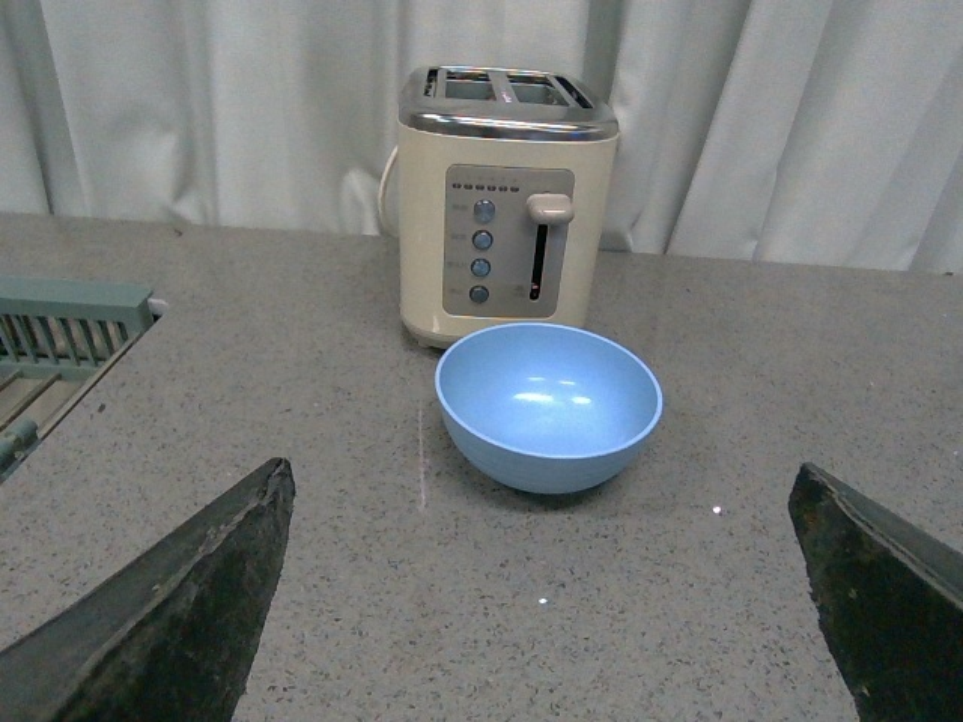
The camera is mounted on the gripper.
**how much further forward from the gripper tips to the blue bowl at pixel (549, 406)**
27.4 centimeters

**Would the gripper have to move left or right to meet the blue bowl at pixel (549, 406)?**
Right

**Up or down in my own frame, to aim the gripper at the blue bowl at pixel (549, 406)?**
Down

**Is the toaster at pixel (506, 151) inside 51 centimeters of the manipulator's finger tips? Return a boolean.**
True

